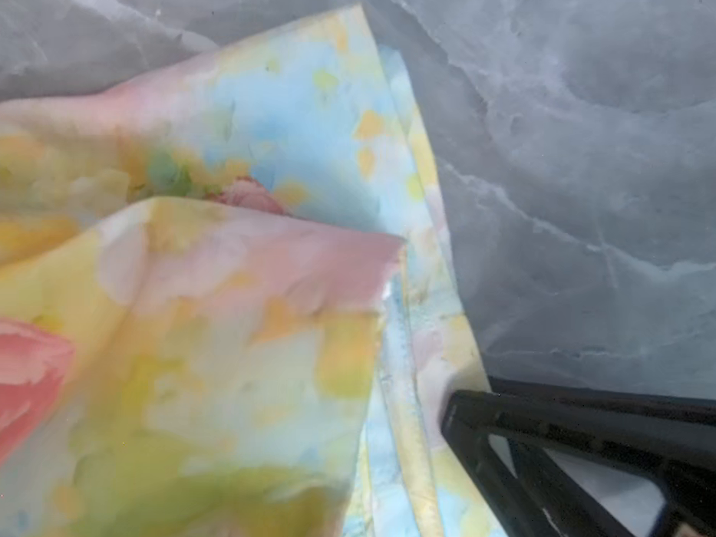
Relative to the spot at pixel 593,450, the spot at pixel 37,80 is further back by 3.1 centimetres.
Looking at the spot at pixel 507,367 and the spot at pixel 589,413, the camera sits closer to the spot at pixel 589,413.
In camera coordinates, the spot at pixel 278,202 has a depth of 15.1 centimetres.
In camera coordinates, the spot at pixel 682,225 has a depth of 19.8 centimetres.
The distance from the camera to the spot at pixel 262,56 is 15.0 centimetres.
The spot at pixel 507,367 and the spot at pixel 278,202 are 9.6 centimetres apart.
